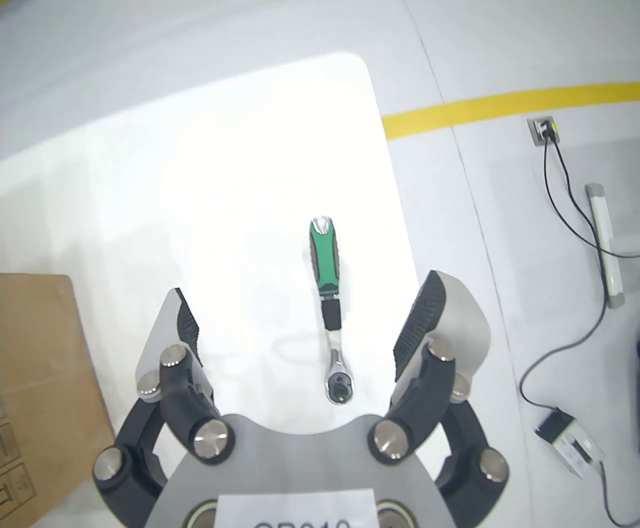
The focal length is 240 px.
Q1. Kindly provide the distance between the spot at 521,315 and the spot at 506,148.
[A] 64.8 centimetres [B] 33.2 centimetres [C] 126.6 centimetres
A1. [A]

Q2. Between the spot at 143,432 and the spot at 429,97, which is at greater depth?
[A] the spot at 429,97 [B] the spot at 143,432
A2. [A]

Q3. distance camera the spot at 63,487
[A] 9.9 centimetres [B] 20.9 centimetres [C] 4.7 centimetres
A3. [B]

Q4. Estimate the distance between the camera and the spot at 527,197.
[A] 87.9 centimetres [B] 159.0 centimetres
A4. [A]

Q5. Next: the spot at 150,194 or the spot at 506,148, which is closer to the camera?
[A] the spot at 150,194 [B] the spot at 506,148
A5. [A]

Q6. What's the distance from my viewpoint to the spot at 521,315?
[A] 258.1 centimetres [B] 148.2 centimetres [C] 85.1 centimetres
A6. [C]

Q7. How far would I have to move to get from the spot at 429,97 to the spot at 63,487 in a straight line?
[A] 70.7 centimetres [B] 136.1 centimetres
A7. [B]

